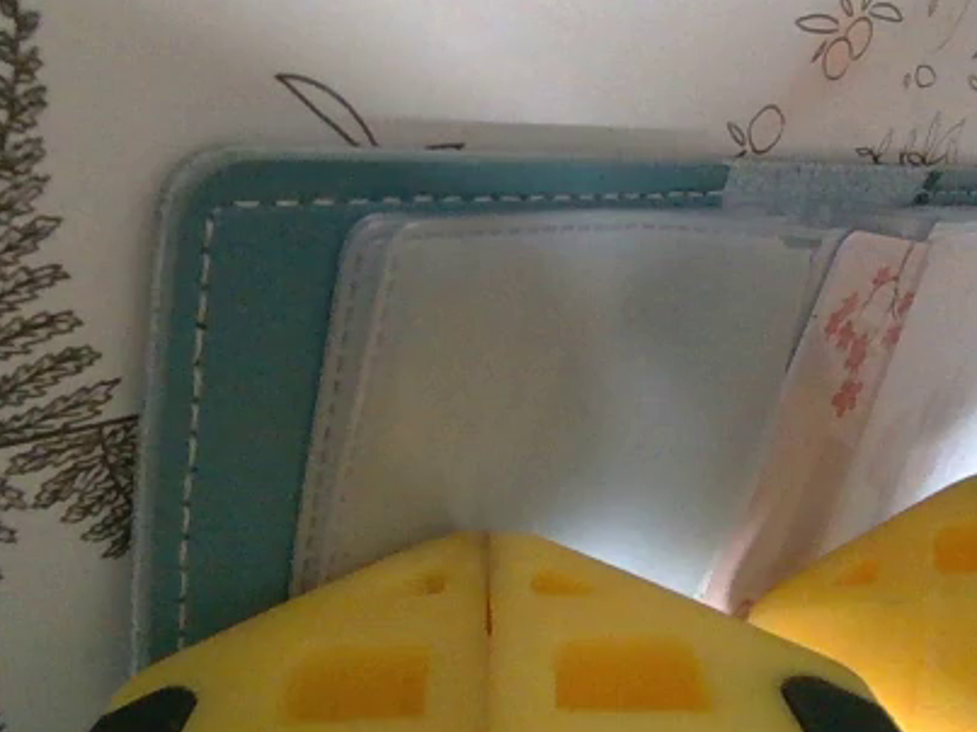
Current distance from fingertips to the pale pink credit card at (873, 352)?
Roughly 6.8 centimetres.

